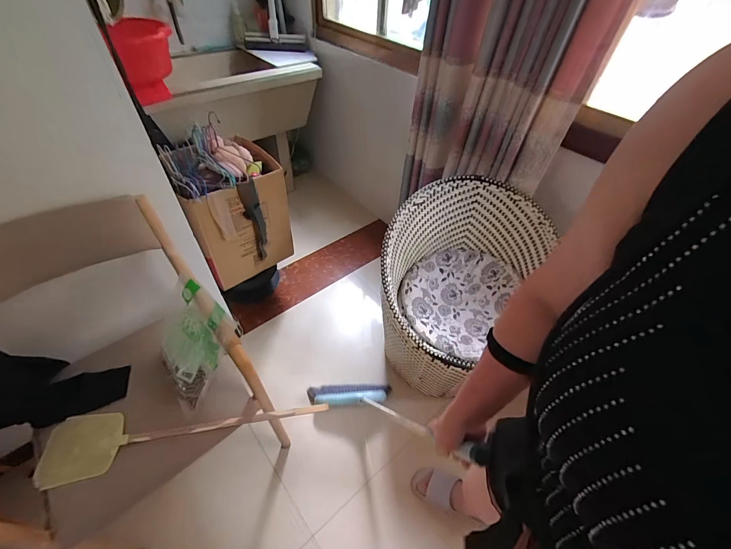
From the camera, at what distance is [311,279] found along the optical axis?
5.616 feet

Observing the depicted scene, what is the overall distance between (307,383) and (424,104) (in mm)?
1264

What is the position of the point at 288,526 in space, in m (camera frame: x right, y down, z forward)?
(-0.248, 0.814, 1.039)

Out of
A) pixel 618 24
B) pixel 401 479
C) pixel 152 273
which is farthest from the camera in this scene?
pixel 401 479

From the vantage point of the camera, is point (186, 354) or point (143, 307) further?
point (143, 307)

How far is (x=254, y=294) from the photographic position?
60.88 inches

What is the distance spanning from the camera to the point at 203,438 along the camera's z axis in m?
0.781

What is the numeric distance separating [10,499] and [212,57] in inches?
81.32

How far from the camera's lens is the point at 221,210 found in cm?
112.8

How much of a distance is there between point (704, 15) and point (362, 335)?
1951mm

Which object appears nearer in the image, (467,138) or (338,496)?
(338,496)

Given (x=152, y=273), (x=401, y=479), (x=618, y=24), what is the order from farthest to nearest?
(x=401, y=479), (x=152, y=273), (x=618, y=24)

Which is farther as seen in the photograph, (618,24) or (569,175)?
(569,175)

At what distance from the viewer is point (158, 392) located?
2.742 feet

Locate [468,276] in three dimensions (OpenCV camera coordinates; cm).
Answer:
(40.1, 0.7, 124.7)

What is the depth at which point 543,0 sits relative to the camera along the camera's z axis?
87.6 cm

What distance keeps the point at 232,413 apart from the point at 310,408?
204 mm

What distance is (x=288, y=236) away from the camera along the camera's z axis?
1.429m

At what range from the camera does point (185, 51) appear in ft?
5.389

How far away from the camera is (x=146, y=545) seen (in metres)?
0.944

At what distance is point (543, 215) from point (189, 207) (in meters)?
1.206

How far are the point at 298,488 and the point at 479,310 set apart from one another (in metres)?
0.887

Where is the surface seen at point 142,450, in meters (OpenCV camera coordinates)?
(-0.520, 0.410, 0.750)
